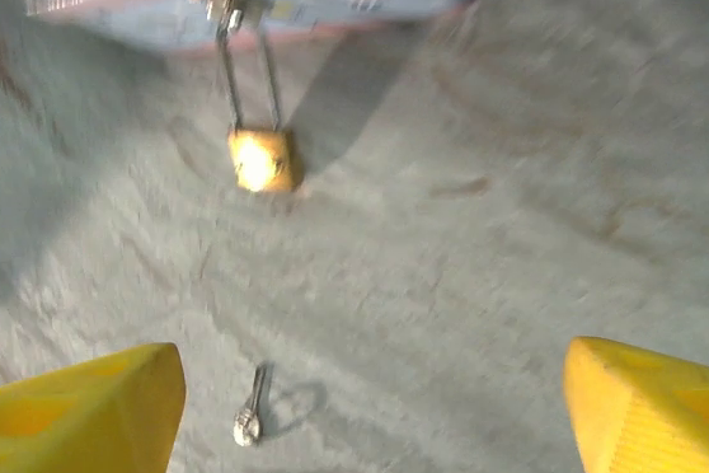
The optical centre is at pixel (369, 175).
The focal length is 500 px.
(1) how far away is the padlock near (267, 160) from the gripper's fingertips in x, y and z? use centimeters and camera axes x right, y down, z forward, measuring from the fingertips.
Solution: (-4.3, -4.2, 11.2)
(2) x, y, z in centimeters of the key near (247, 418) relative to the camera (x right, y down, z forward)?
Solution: (-5.4, 10.6, 21.6)
